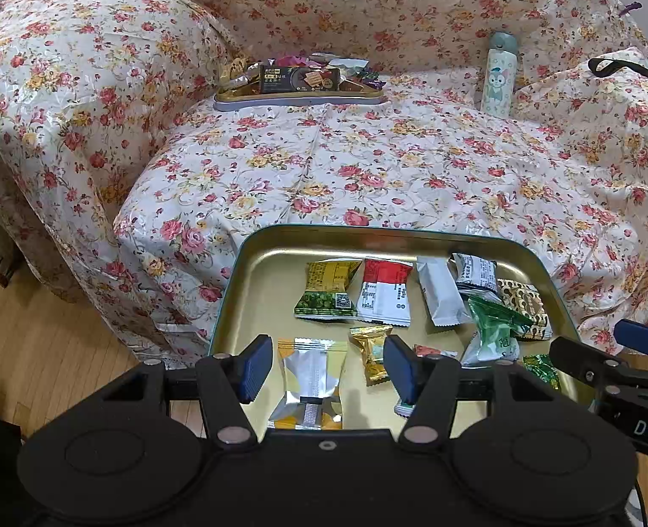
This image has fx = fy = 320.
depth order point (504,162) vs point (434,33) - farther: point (434,33)
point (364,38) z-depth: 21.1 inches
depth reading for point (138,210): 12.9 inches
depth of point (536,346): 9.5 inches
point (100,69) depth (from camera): 11.5 inches
